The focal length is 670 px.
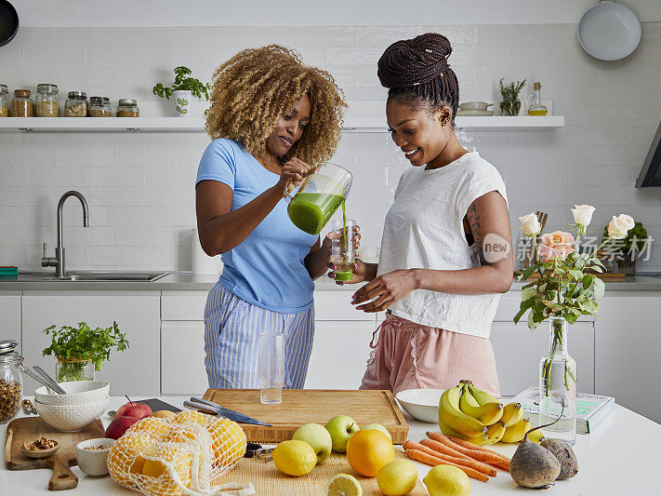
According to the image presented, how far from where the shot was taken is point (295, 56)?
214 centimetres

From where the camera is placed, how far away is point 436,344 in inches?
68.2

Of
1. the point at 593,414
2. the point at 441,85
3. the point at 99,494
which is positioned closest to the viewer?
the point at 99,494

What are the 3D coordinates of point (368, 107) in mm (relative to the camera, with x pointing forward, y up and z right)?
(3953, 831, 225)

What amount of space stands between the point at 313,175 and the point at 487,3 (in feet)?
9.15

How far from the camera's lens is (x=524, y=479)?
111 cm

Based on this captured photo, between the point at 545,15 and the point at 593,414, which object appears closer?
the point at 593,414

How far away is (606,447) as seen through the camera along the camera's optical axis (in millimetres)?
1350

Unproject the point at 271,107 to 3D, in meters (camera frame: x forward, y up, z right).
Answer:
(1.98, 0.42, -0.18)

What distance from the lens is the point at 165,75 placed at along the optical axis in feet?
12.9

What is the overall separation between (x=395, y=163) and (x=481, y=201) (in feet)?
7.77

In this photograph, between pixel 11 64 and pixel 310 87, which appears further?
pixel 11 64

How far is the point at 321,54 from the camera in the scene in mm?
3968

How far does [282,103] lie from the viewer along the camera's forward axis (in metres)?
1.98

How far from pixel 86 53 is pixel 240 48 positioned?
904mm

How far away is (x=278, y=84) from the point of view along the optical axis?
6.51ft

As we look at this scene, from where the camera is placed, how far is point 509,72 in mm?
3970

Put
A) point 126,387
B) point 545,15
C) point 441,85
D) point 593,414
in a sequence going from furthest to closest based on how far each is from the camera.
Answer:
1. point 545,15
2. point 126,387
3. point 441,85
4. point 593,414

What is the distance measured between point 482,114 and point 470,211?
87.9 inches

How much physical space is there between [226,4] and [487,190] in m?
2.78

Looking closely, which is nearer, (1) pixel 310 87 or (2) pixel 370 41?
(1) pixel 310 87

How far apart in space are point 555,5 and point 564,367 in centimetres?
326

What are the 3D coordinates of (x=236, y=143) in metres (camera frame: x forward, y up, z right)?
(2.00, 0.31, -0.28)
